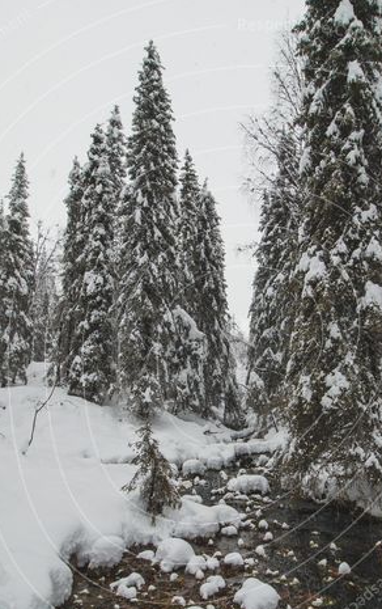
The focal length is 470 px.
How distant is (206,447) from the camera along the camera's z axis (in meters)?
21.0

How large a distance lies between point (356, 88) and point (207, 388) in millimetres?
23027

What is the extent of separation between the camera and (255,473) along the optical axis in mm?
15986

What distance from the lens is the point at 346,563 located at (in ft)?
25.0

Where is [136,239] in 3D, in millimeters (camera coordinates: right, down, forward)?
(-2475, -2942, 23693)

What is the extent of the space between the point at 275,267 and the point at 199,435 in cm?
1018

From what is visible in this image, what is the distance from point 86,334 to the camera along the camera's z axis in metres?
24.2

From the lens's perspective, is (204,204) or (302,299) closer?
(302,299)

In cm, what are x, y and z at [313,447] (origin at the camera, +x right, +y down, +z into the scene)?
(290, 337, 1040)

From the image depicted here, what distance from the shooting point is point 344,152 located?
11.4 metres

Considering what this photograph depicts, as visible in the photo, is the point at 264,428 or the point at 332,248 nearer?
the point at 332,248

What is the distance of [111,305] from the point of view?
24.3 metres

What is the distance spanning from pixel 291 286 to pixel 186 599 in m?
7.69

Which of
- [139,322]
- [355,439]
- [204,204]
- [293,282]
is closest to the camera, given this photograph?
[355,439]

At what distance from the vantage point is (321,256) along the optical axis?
36.7ft

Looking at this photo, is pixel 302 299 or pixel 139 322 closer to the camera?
pixel 302 299

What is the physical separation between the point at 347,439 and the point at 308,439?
97 centimetres

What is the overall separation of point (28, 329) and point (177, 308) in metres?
14.9

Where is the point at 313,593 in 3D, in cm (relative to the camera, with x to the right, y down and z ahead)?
(198, 469, 677)

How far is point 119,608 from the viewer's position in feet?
21.7

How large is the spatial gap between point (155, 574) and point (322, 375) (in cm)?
552

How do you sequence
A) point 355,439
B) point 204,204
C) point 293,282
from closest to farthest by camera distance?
1. point 355,439
2. point 293,282
3. point 204,204

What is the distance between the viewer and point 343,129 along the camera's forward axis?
11706 mm
